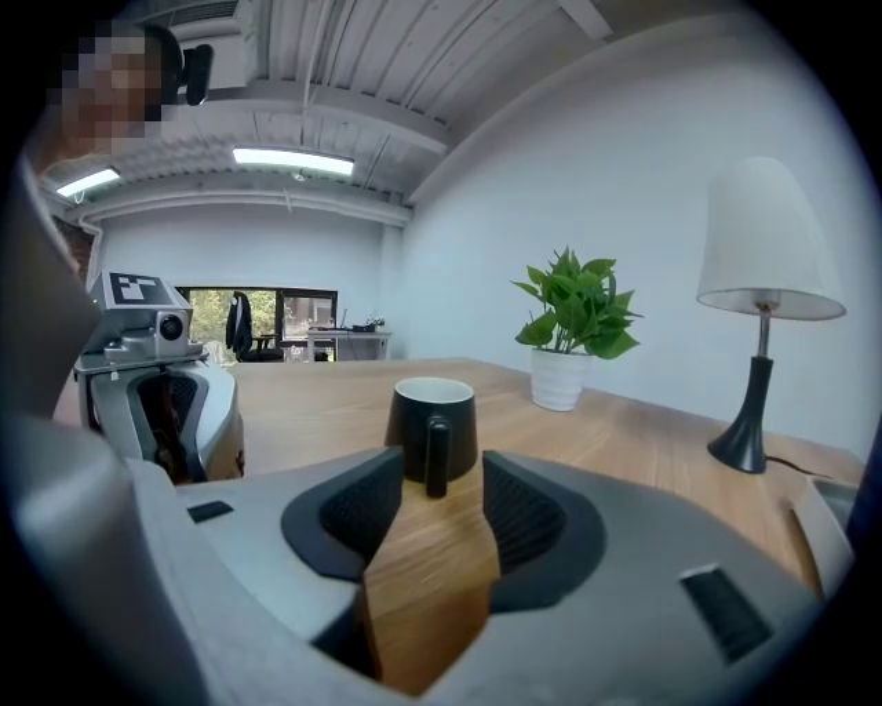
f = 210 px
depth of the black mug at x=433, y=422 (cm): 12.8
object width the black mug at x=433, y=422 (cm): 7.5
